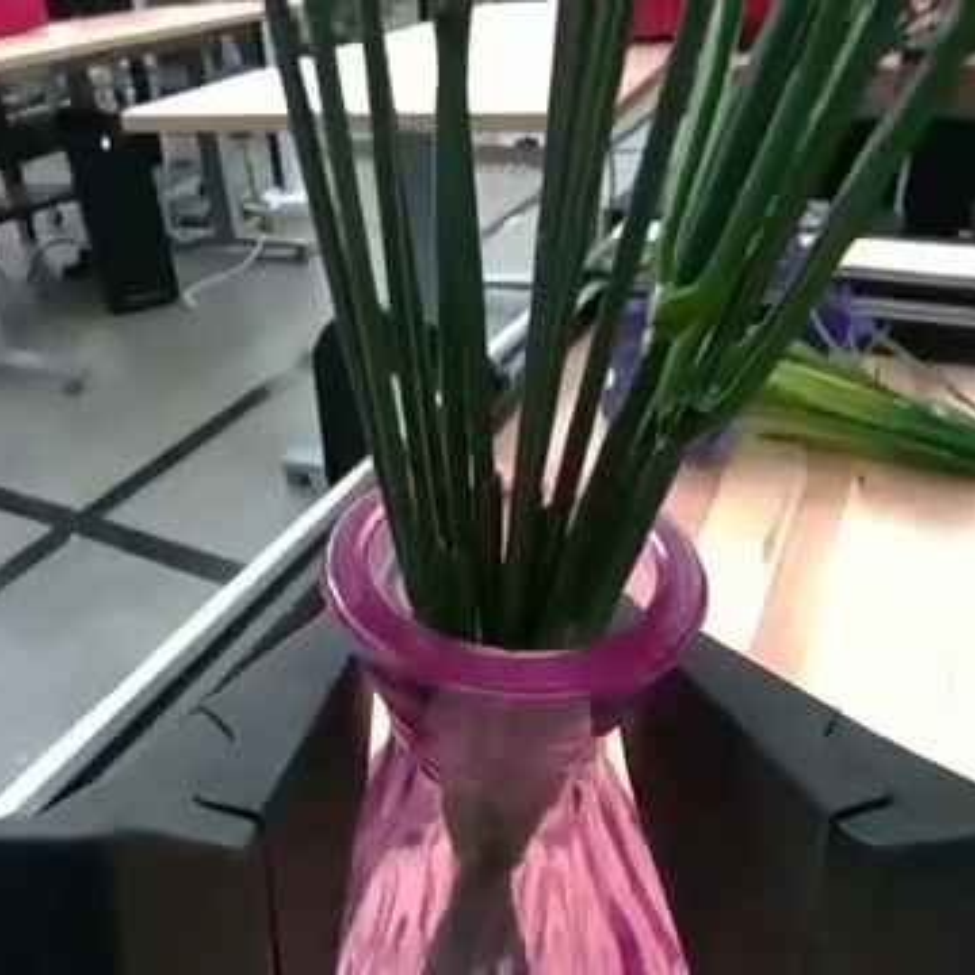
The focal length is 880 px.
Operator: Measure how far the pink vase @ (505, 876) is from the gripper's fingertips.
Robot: 0.026 meters
